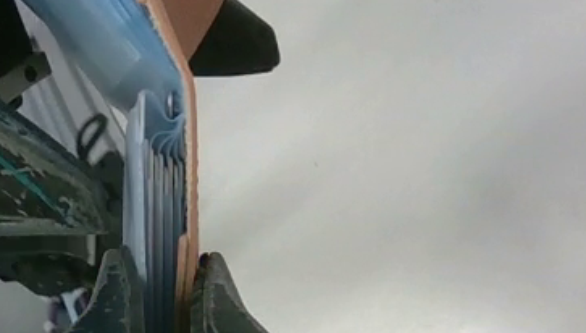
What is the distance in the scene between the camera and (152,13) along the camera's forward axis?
0.127m

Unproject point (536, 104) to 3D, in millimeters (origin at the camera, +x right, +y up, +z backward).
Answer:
(139, 36, -434)

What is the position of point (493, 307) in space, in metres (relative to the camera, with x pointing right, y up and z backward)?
(0.110, -0.080, -0.412)

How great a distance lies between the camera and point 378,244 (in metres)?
0.458

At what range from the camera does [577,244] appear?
1.312ft

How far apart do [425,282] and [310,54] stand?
19.1 centimetres

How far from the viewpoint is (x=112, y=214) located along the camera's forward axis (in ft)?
0.490

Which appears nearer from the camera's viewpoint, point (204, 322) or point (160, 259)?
point (204, 322)

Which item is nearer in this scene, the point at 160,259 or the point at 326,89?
the point at 160,259

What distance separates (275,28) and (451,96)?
6.23 inches

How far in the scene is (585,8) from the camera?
43.6 cm

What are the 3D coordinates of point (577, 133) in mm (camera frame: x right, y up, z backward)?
(155, 18, -417)

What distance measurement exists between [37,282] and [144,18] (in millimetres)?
366

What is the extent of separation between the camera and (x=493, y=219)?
16.80 inches

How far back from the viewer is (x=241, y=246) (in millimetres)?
512

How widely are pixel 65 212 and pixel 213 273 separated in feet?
0.140

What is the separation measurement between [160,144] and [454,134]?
35.3 cm

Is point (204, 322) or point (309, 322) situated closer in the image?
point (204, 322)

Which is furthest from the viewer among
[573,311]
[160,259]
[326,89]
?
[326,89]

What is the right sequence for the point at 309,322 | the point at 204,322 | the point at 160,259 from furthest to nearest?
the point at 309,322 > the point at 160,259 > the point at 204,322

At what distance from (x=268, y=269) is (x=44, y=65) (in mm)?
284

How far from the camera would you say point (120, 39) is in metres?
0.128

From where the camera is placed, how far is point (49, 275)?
442mm
